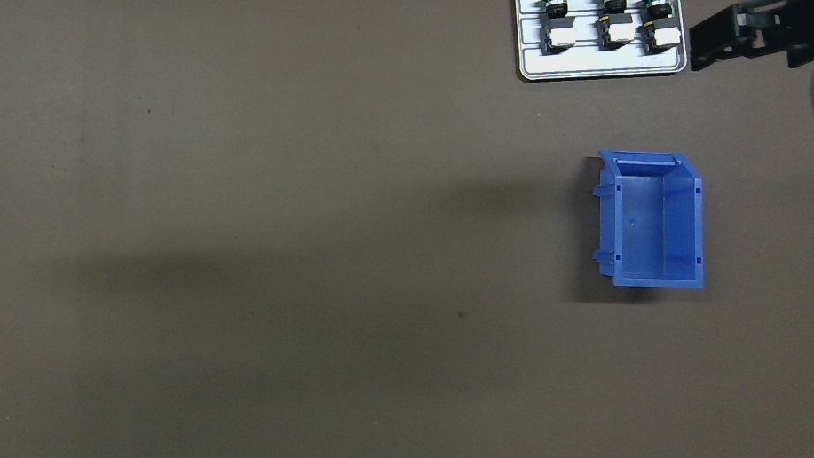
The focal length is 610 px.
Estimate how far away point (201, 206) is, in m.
0.845
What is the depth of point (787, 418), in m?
0.820
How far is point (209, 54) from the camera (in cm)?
87.2
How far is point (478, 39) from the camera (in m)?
0.876
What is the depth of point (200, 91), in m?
0.866
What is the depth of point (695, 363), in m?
0.836
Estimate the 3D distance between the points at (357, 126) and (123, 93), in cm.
33.3
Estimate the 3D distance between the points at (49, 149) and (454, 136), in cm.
56.6
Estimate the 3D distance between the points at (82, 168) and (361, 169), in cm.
38.9
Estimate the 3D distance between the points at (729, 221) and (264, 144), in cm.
65.6
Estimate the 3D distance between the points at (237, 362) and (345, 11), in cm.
51.6
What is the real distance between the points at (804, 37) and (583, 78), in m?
0.428
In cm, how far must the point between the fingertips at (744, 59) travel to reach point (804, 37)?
12.3
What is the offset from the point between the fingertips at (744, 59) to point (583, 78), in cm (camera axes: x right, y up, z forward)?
-3.0, 3.3, 30.8
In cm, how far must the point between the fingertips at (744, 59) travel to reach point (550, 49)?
32.4
